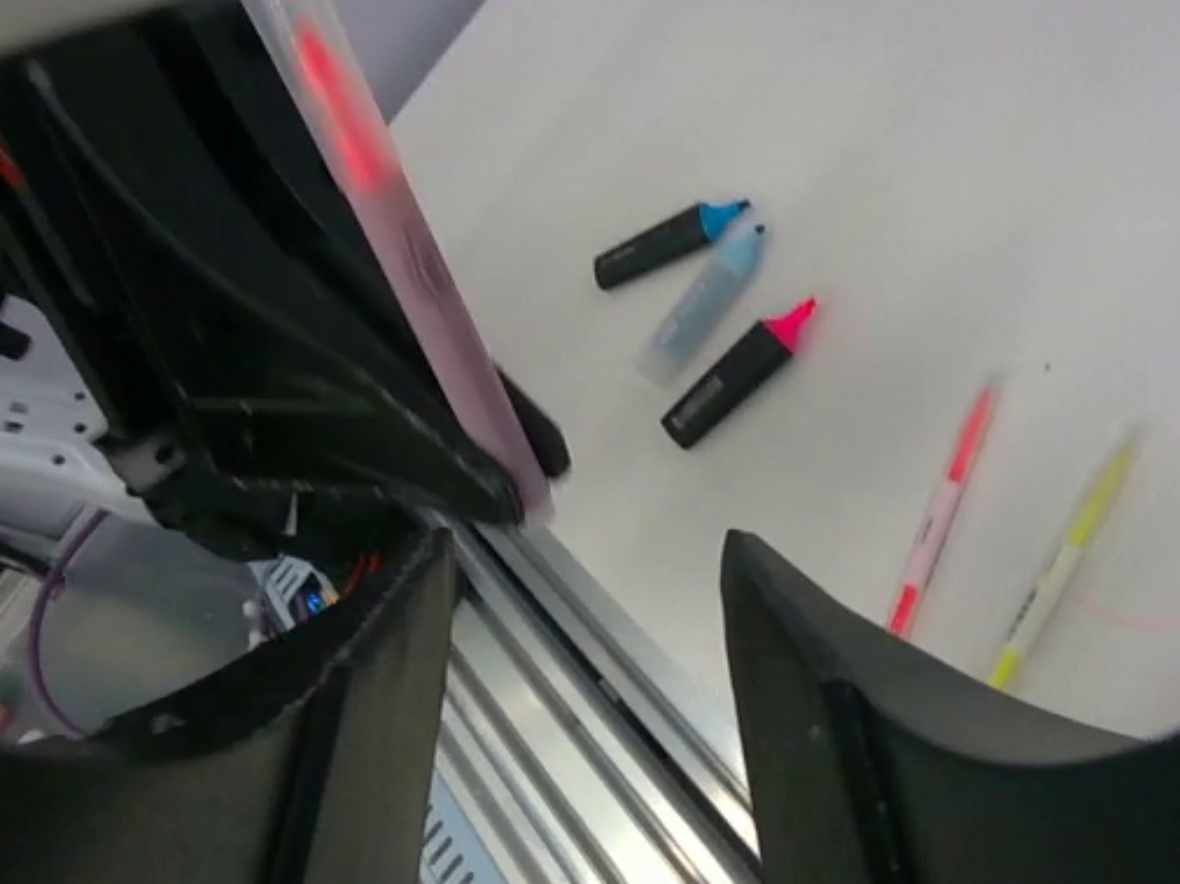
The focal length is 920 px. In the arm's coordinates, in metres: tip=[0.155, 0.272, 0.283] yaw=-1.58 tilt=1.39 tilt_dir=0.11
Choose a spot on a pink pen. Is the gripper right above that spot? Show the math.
Pink pen: at (943, 509)
Spot straight below the gripper: (972, 748)
Error right in the image ≈ 0.008 m (measured in the arm's xy plane; from this camera angle, the point appears left of the landing spot)
Error up in the image ≈ 0.096 m
Image right, in the arm's axes = (cos(yaw), sin(yaw)) = (cos(-1.58), sin(-1.58)) = (-0.009, -1.000)
Image up, in the arm's axes = (-sin(yaw), cos(yaw)) = (1.000, -0.009)
Move = error right · image right + error up · image up = 0.008 · (-0.009, -1.000) + 0.096 · (1.000, -0.009) = (0.096, -0.009) m
Goal = tip + move = (0.155, 0.272) + (0.096, -0.009) = (0.251, 0.263) m
Distance to move = √(0.096² + (-0.009)²) = 0.096 m
Lined up (within 0.02 m)? 0.096 ≥ 0.02, so no
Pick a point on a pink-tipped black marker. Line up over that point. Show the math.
Pink-tipped black marker: at (770, 341)
Spot straight below the gripper: (972, 748)
Error right in the image ≈ -0.055 m
Error up in the image ≈ 0.196 m
Image right, in the arm's axes = (cos(yaw), sin(yaw)) = (cos(-1.58), sin(-1.58)) = (-0.009, -1.000)
Image up, in the arm's axes = (-sin(yaw), cos(yaw)) = (1.000, -0.009)
Move = error right · image right + error up · image up = -0.055 · (-0.009, -1.000) + 0.196 · (1.000, -0.009) = (0.196, 0.053) m
Goal = tip + move = (0.155, 0.272) + (0.196, 0.053) = (0.351, 0.325) m
Distance to move = √(0.196² + 0.053²) = 0.203 m
Lined up before moving (within 0.02 m)? 0.203 ≥ 0.02, so no
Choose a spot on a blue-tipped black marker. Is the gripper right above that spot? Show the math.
Blue-tipped black marker: at (693, 229)
Spot straight below the gripper: (972, 748)
Error right in the image ≈ -0.092 m
Error up in the image ≈ 0.281 m
Image right, in the arm's axes = (cos(yaw), sin(yaw)) = (cos(-1.58), sin(-1.58)) = (-0.009, -1.000)
Image up, in the arm's axes = (-sin(yaw), cos(yaw)) = (1.000, -0.009)
Move = error right · image right + error up · image up = -0.092 · (-0.009, -1.000) + 0.281 · (1.000, -0.009) = (0.282, 0.089) m
Goal = tip + move = (0.155, 0.272) + (0.282, 0.089) = (0.437, 0.361) m
Distance to move = √(0.282² + 0.089²) = 0.296 m
Lined up (within 0.02 m)? 0.296 ≥ 0.02, so no
